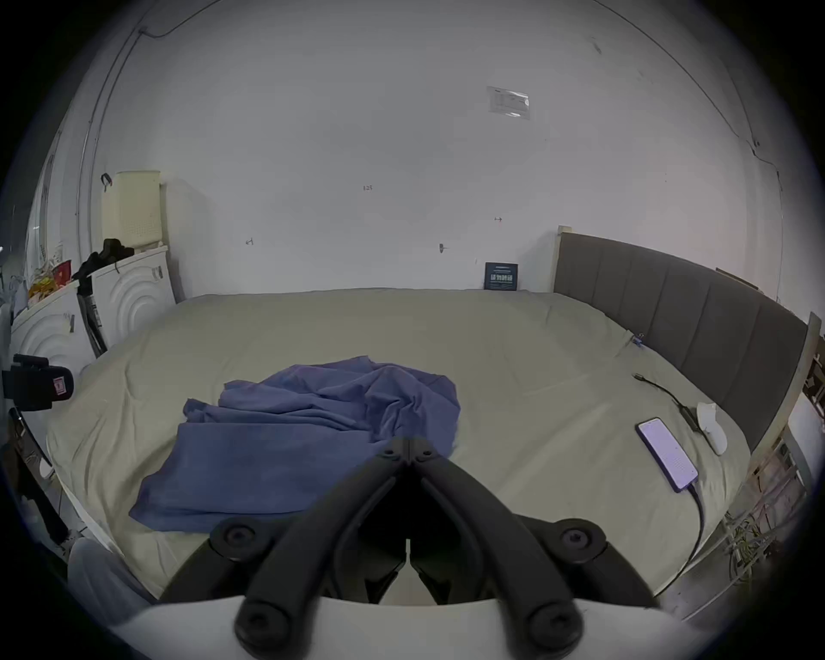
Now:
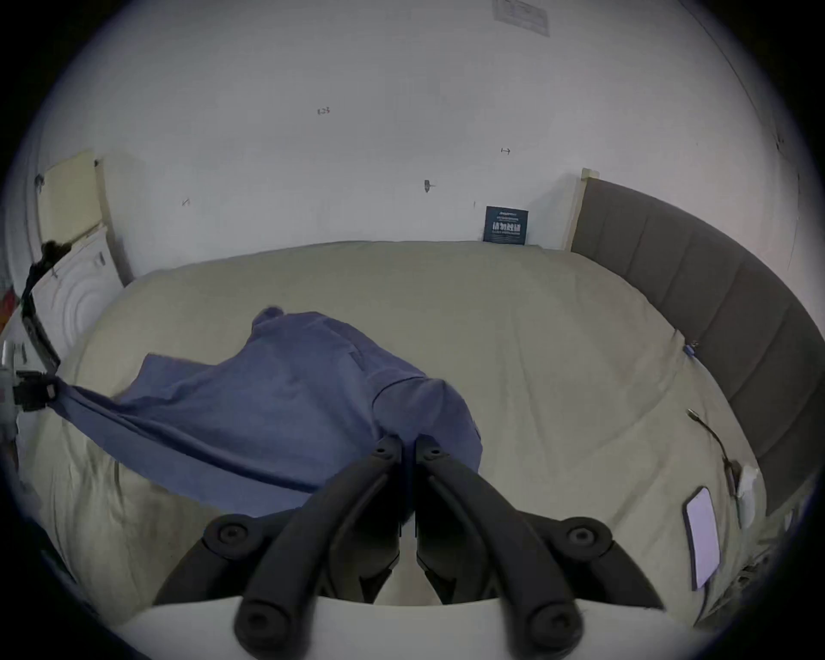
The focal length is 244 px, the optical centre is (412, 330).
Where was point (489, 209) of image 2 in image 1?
[487, 264]
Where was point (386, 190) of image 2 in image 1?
[411, 251]
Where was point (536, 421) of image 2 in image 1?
[510, 370]
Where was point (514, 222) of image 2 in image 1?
[507, 273]
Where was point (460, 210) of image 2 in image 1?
[465, 266]
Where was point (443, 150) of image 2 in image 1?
[452, 221]
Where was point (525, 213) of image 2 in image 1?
[515, 266]
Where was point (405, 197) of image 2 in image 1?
[425, 256]
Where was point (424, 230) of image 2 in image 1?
[438, 281]
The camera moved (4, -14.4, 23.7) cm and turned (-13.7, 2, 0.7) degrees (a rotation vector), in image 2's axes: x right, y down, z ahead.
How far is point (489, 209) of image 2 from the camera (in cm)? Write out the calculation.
Same point in image 1: (487, 264)
Lens distortion: too large to triangulate
Estimated depth ≈ 80.0 cm
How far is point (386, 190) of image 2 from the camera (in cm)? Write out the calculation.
Same point in image 1: (411, 251)
Lens distortion: too large to triangulate
Estimated depth ≈ 74.3 cm
